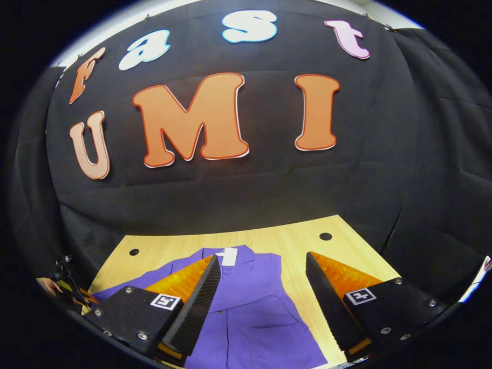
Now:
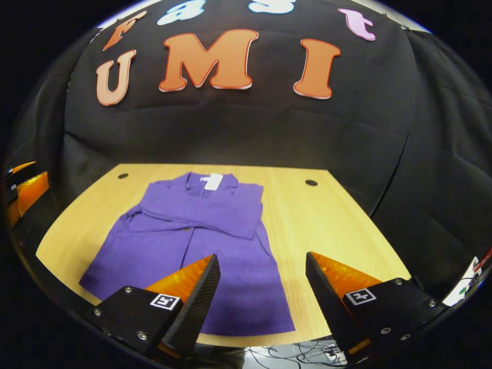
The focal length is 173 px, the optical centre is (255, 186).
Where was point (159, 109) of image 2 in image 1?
[153, 186]
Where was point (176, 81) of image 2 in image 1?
[162, 155]
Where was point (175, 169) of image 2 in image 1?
[185, 242]
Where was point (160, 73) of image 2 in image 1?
[141, 142]
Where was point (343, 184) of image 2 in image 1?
[355, 223]
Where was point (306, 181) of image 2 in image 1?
[320, 235]
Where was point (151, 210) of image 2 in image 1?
hidden
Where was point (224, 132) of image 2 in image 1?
[228, 202]
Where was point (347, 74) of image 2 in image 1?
[348, 113]
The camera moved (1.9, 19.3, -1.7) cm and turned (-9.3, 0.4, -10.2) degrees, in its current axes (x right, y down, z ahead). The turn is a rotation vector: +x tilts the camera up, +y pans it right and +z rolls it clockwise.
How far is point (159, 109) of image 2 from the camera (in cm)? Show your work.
In image 1: (153, 186)
Lens distortion: too large to triangulate
Depth ≈ 55.9 cm
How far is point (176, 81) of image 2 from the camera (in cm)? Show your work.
In image 1: (162, 155)
Lens distortion: too large to triangulate
Depth ≈ 48.5 cm
